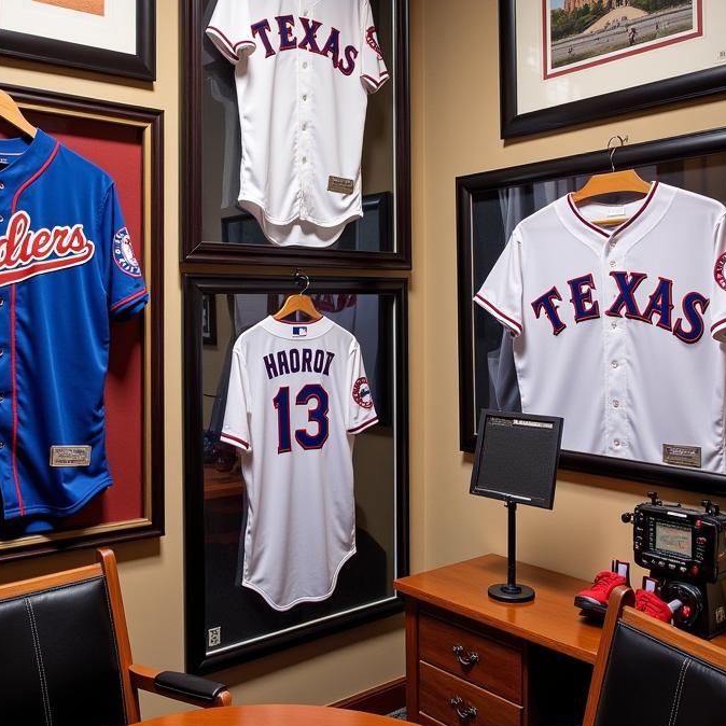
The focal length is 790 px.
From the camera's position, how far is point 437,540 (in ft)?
10.6

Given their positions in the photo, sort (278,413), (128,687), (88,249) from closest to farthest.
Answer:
(128,687) → (88,249) → (278,413)

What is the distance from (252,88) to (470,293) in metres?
1.10

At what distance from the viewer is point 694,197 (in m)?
2.34

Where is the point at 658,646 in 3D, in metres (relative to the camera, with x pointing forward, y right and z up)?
(1.59, 0.57, -0.54)

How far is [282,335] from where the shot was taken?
2771mm

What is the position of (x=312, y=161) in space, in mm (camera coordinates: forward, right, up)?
(2795, -182, 726)

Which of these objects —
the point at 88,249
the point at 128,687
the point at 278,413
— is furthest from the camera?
the point at 278,413

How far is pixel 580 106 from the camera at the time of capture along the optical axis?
263cm

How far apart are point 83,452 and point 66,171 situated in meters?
0.82

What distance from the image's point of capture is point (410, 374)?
322 cm

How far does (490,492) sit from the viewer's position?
2564mm

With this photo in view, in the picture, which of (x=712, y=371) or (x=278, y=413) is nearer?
(x=712, y=371)

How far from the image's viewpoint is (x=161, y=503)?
2460mm

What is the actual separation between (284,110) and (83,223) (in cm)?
88

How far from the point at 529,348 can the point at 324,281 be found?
77 cm

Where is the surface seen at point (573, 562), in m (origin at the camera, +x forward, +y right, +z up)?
(2.74, 0.70, -0.67)

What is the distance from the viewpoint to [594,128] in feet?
8.61

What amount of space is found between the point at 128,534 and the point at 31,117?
1276 millimetres

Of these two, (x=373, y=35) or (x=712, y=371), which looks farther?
(x=373, y=35)

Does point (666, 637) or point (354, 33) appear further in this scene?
point (354, 33)

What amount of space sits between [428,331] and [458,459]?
531 millimetres

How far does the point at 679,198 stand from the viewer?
2366 mm
